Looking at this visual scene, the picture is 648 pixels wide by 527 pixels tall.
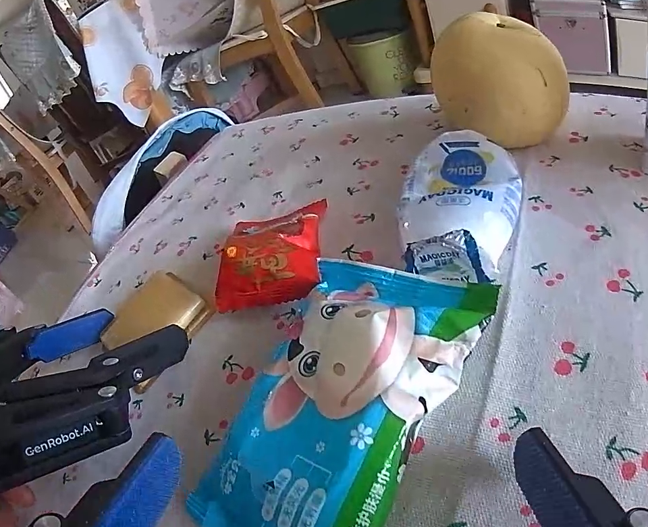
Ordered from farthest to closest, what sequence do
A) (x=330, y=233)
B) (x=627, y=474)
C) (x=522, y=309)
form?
(x=330, y=233), (x=522, y=309), (x=627, y=474)

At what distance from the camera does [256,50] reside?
1.181m

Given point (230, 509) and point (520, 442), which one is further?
point (230, 509)

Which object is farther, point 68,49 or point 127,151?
point 127,151

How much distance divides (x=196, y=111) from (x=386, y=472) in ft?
1.614

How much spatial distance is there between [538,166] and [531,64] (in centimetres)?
5.6

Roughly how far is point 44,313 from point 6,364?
5.435ft

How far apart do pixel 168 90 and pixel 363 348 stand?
1432mm

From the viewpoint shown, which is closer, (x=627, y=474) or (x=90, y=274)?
(x=627, y=474)

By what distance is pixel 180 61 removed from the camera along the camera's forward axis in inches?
49.24

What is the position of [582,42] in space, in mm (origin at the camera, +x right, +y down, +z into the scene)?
(689, -644, 867)

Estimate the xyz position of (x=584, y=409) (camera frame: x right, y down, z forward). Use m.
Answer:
(0.083, 0.044, 0.107)

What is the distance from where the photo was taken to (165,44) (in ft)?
3.747

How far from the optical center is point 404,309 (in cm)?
12.7

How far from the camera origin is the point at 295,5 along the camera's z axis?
1252 mm

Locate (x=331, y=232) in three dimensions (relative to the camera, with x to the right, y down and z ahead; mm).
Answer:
(4, -16, 216)

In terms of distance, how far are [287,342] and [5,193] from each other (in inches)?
141.57

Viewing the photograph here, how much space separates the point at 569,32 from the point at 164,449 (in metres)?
1.258

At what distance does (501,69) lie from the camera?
0.591 ft

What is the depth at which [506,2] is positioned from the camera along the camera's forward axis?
94.0 centimetres

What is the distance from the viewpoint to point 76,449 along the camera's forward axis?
0.114 metres

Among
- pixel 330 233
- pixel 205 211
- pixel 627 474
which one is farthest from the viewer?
pixel 205 211

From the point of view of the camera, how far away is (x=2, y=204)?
2.528m
